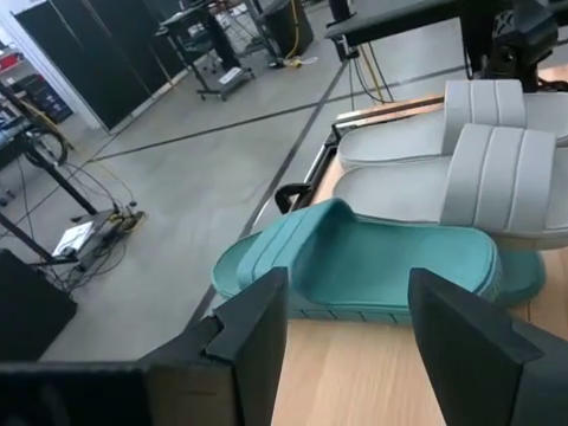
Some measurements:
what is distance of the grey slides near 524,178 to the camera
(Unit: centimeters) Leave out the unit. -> 27
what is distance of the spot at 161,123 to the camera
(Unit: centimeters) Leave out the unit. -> 480
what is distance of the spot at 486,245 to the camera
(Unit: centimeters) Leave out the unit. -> 27
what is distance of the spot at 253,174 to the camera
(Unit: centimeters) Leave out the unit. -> 287
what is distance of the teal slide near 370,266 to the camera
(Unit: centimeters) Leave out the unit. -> 31
